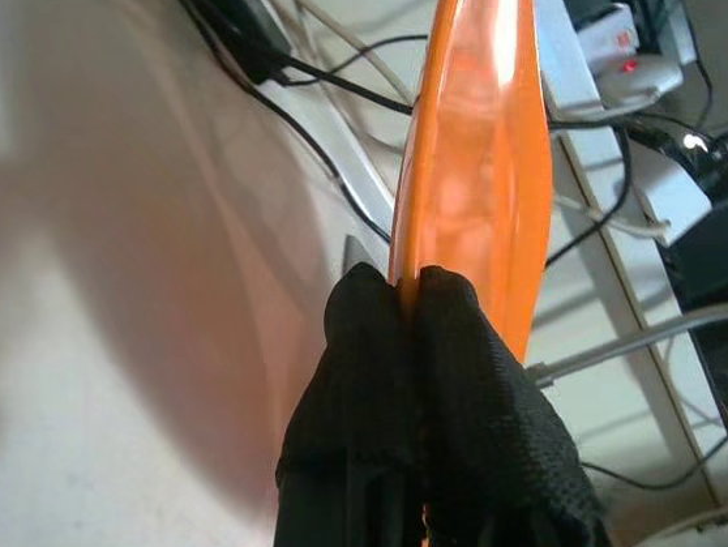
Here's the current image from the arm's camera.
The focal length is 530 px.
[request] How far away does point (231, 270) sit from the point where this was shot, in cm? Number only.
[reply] 26.5
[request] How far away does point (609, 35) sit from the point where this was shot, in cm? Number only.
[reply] 47.9
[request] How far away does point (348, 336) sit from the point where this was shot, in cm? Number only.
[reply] 7.4
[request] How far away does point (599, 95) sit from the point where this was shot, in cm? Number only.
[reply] 43.8
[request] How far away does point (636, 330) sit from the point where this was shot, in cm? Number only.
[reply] 59.2
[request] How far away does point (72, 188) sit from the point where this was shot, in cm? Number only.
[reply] 19.0
